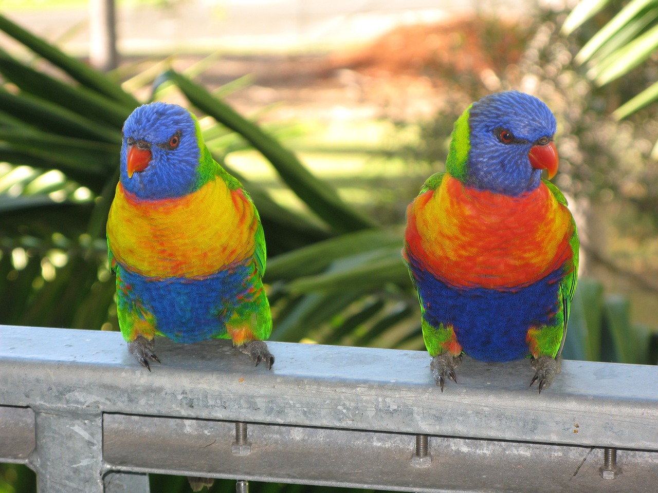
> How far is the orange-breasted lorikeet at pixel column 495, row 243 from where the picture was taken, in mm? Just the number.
625
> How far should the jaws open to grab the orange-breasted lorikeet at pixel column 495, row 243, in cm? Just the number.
10.3
